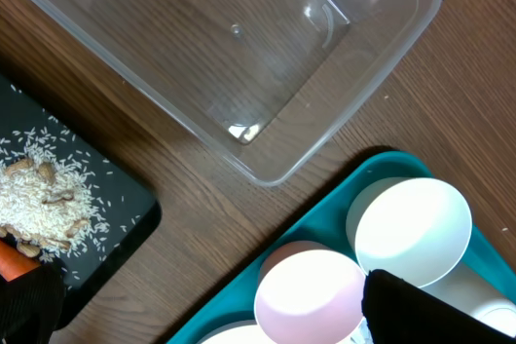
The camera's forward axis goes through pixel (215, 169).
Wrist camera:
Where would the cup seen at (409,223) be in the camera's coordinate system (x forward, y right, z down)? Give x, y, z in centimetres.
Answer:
(34.5, 21.4, 6.0)
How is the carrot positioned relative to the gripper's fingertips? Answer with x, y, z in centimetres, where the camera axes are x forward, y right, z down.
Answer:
(21.9, -20.5, 5.9)
